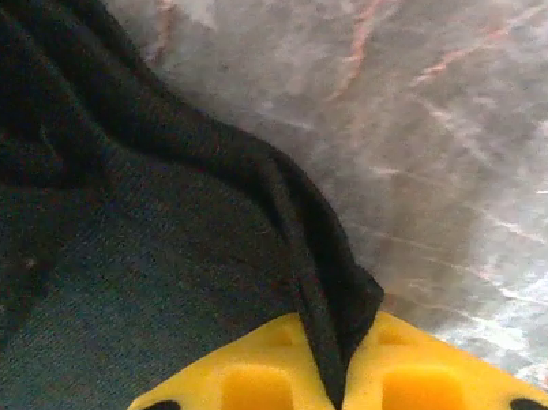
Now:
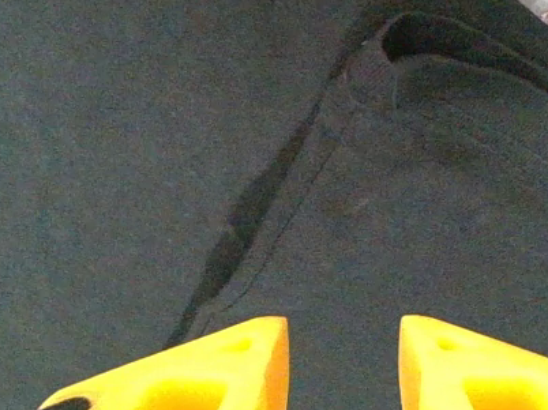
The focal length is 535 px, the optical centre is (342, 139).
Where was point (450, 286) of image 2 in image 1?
out of view
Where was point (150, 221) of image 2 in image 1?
out of view
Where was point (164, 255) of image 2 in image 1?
out of view
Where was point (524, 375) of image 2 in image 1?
on the gripper
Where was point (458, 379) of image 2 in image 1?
on the gripper
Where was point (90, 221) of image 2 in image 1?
out of view
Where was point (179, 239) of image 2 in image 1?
out of view
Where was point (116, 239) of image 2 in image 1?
out of view
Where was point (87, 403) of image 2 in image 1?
on the gripper
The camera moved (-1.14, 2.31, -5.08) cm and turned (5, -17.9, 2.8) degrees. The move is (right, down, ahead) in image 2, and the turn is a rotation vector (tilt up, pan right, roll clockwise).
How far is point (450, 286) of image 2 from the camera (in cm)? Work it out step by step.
Same point in image 1: out of view, so can't triangulate
Depth by eye ≈ 15.3 cm
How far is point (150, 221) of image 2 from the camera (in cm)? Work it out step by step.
Same point in image 1: out of view, so can't triangulate
Depth by eye ≈ 18.2 cm
